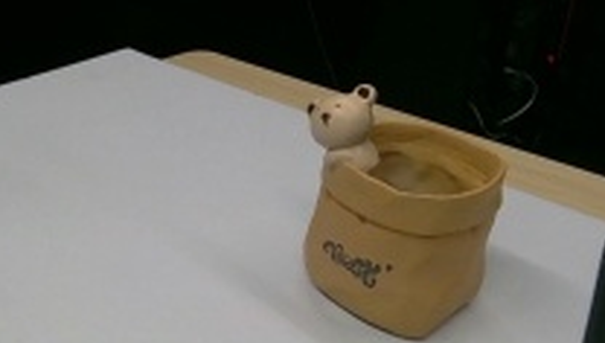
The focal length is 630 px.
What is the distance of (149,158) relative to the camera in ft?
1.48

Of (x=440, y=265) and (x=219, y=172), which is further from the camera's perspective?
(x=219, y=172)

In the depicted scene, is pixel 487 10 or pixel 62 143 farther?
pixel 487 10

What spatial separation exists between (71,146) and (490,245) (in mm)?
303

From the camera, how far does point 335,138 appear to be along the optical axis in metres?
0.28

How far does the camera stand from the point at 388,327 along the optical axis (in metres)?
0.29

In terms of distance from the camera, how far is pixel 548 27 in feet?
5.39

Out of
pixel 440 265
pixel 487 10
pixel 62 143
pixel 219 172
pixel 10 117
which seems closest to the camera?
pixel 440 265

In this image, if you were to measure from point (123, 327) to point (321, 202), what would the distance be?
11.2 cm

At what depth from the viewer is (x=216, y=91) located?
56.6cm

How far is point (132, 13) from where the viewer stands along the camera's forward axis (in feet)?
3.48

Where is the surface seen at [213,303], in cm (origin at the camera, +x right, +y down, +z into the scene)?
(-4.5, 6.6, 31.1)

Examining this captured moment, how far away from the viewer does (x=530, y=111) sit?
1.61 metres

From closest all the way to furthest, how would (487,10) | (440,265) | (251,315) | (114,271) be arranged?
(440,265), (251,315), (114,271), (487,10)

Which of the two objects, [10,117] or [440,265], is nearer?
[440,265]

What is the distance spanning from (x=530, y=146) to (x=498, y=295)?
4.671 feet

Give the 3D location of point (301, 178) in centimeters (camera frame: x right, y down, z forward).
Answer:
(-0.2, 0.5, 42.4)

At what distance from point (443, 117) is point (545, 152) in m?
0.35

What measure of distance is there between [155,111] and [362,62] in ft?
3.62

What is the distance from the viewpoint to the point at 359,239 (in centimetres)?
28.3

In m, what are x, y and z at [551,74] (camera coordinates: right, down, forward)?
(0.591, -0.233, 1.644)

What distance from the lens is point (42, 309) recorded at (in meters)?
0.30

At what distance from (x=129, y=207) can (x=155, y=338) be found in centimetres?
12.4
